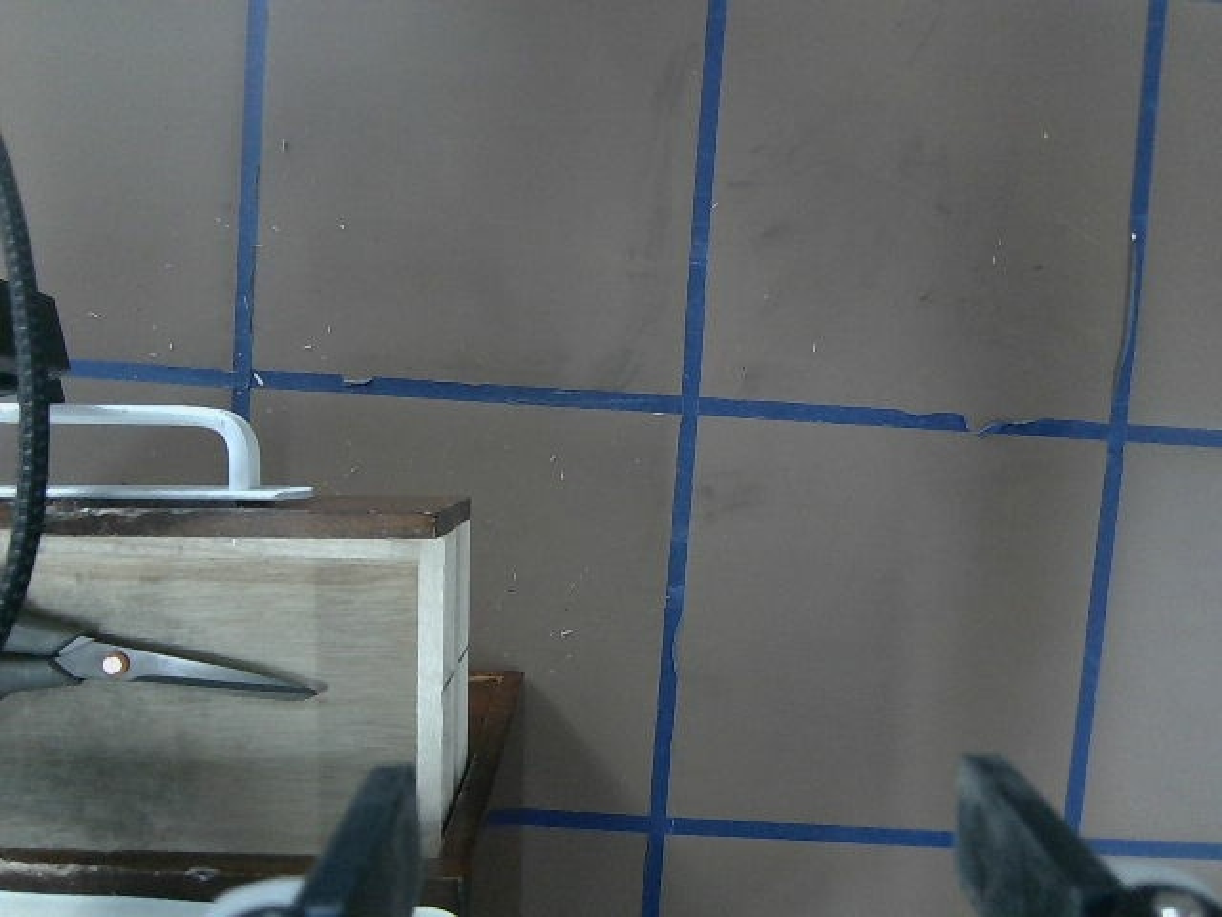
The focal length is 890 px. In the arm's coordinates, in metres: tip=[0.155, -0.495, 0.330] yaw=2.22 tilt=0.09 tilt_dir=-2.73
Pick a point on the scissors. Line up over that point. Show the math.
Scissors: pixel (48, 654)
Where the gripper would land: (629, 558)
Error right in the image ~ -0.207 m
Error up in the image ~ -0.006 m
Image right, in the arm's axes = (cos(yaw), sin(yaw)) = (cos(2.22), sin(2.22)) = (-0.605, 0.797)
Image up, in the arm's axes = (-sin(yaw), cos(yaw)) = (-0.797, -0.605)
Move = error right * image right + error up * image up = -0.207 * (-0.605, 0.797) + (-0.006) * (-0.797, -0.605) = (0.130, -0.161) m
Target = tip + move = (0.155, -0.495) + (0.130, -0.161) = (0.285, -0.656) m
Length of the move = sqrt(0.130**2 + (-0.161)**2) = 0.207 m
Lined up already (within 0.02 m)? 0.207 >= 0.02, so no
